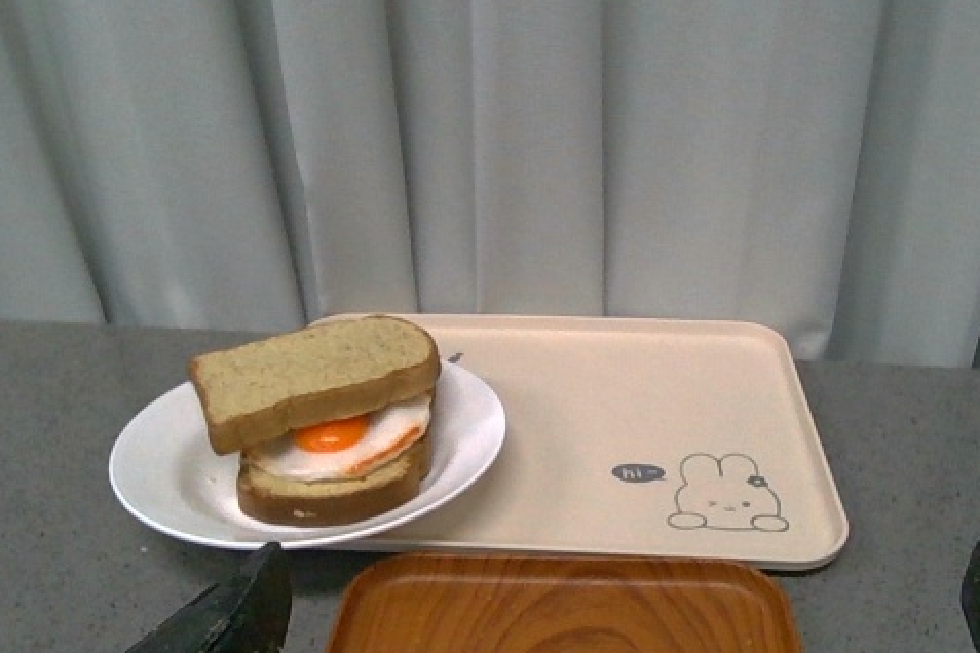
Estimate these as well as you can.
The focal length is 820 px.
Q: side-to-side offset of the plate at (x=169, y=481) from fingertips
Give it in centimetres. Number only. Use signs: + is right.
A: -22.4
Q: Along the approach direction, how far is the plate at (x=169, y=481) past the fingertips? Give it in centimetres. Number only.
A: 30.0
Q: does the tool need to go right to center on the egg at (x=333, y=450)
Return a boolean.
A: False
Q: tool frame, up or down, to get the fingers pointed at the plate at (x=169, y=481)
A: down
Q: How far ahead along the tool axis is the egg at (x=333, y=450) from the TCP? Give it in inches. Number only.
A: 12.1
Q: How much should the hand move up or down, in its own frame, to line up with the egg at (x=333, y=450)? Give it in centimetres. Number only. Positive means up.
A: -19.9
